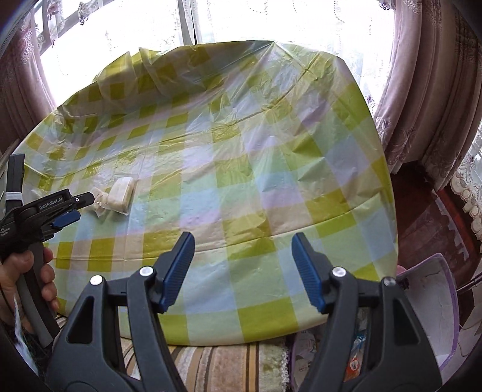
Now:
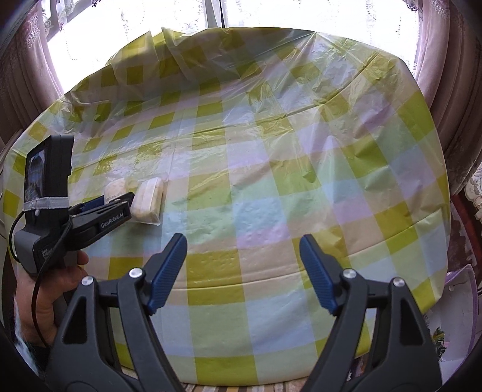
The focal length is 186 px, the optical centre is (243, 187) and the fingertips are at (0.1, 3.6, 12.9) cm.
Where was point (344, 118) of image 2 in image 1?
[286, 119]
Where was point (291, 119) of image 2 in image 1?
[240, 125]
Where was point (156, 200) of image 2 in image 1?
[127, 195]
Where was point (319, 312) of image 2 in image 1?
[241, 283]
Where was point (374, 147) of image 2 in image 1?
[310, 142]
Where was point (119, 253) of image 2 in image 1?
[99, 236]
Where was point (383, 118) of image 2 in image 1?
[319, 114]
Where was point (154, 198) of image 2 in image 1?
[126, 193]
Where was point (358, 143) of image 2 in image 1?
[296, 140]
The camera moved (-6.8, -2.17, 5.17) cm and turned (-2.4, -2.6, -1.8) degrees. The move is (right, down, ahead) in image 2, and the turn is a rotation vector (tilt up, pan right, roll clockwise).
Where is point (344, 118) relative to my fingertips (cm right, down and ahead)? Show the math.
Same point in image 1: (286, 119)
Lens distortion: too large to triangulate
Depth by eye ≈ 25.5 cm
Right of the camera ≈ 16.4 cm
Down from the camera ≈ -11.4 cm
Offset = (right, down, depth) - fingertips = (16.4, -11.4, 25.5) - (0.1, 3.6, 12.9) = (16.3, -15.0, 12.6) cm
Between the fingers? no
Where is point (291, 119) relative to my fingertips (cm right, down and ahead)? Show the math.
Same point in image 1: (240, 125)
Lens distortion: too large to triangulate
Depth by eye ≈ 29.7 cm
Right of the camera ≈ 8.2 cm
Down from the camera ≈ -11.7 cm
Offset = (right, down, depth) - fingertips = (8.2, -11.7, 29.7) - (0.1, 3.6, 12.9) = (8.1, -15.3, 16.8) cm
Between the fingers? no
